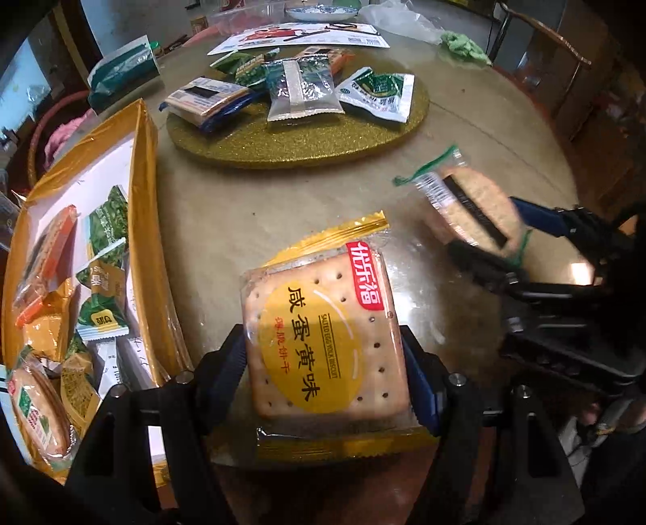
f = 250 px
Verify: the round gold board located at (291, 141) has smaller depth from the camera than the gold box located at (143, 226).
no
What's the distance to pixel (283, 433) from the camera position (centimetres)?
around 8.5 centimetres
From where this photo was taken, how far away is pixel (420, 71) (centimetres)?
around 28.0 centimetres
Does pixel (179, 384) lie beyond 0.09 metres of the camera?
no
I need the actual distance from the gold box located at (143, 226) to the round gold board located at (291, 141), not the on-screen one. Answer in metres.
around 0.135 metres
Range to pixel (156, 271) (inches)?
around 4.6 inches
